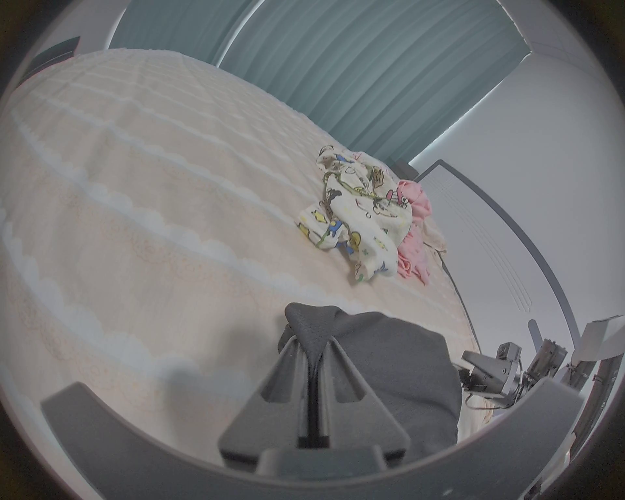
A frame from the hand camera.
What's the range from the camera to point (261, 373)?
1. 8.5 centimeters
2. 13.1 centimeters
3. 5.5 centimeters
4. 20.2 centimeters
1. 8.5 centimeters
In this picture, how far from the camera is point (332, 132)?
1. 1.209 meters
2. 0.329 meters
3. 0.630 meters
1. 1.209 meters
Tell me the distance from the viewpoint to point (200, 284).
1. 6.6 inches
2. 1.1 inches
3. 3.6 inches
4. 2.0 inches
3. 3.6 inches
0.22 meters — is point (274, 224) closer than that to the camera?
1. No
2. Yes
2. Yes
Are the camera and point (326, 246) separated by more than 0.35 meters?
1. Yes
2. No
2. No
